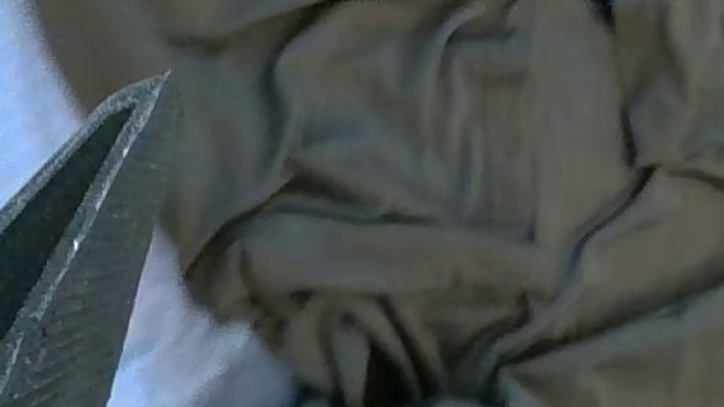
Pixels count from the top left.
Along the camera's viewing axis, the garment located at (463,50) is 33.2 cm out.
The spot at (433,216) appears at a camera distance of 32.1 cm.
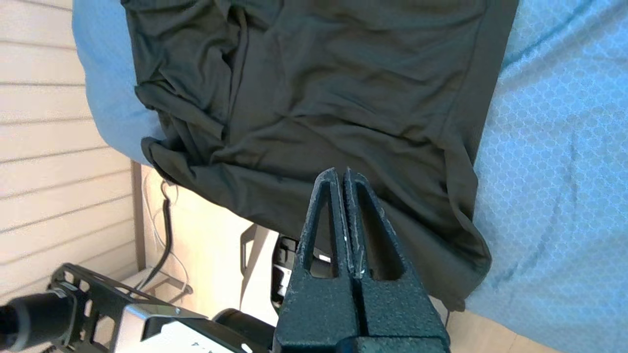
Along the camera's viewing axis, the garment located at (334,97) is 32.0 cm out.
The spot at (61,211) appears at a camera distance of 121.3 cm.
